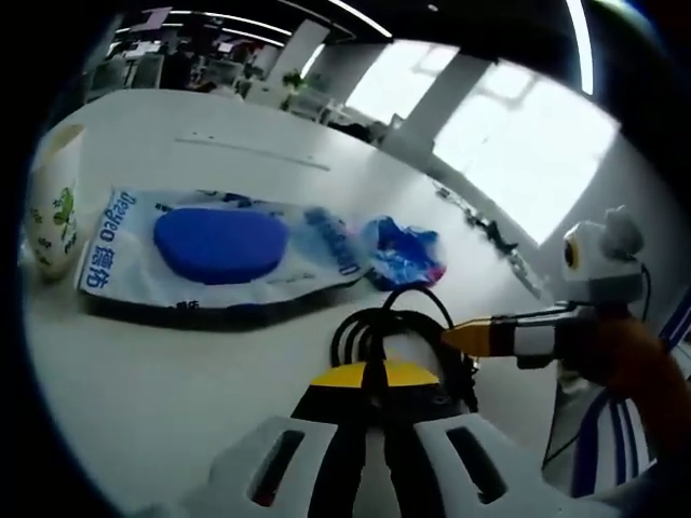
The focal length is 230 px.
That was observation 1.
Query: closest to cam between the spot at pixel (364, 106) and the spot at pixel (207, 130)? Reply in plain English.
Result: The spot at pixel (207, 130) is closer to the camera.
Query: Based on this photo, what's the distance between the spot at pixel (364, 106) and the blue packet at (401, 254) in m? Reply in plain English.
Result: It's about 4.1 m.
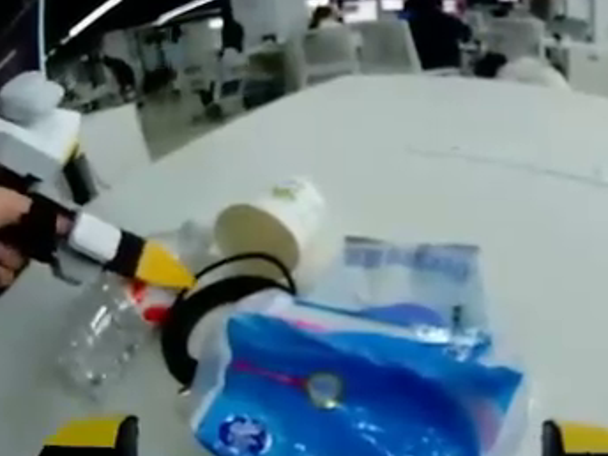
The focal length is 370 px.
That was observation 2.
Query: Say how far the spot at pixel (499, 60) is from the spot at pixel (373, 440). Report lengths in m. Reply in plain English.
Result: That's roughly 2.7 m.
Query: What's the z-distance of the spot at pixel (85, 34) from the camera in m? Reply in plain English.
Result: Close to 4.7 m.
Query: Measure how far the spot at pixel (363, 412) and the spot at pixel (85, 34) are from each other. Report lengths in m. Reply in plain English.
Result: Close to 6.6 m.
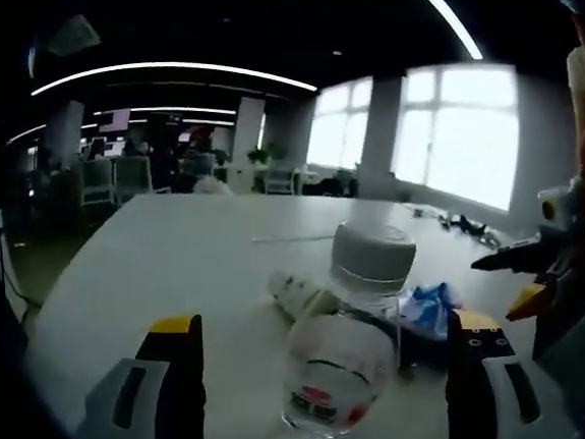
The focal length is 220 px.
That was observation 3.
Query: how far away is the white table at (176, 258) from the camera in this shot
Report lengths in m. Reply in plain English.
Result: Roughly 0.4 m.
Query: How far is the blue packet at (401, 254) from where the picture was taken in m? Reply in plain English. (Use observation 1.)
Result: Maybe 0.3 m.
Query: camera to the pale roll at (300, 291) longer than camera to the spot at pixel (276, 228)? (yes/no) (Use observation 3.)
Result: no
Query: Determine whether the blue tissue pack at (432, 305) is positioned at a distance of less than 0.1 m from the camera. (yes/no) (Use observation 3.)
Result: no
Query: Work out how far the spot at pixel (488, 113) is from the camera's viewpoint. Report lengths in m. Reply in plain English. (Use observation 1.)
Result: Maybe 1.9 m.
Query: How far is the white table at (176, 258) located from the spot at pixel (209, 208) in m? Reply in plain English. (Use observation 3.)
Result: About 0.4 m.
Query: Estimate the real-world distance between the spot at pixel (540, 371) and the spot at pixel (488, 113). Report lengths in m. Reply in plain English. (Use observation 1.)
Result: That's roughly 2.7 m.
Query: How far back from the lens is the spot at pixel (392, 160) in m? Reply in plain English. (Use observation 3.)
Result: 2.7 m from the camera.
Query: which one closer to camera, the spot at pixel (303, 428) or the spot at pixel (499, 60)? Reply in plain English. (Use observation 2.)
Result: Closer: the spot at pixel (303, 428)
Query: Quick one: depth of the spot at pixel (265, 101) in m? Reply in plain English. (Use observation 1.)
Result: The camera is 2.1 m from the spot at pixel (265, 101).
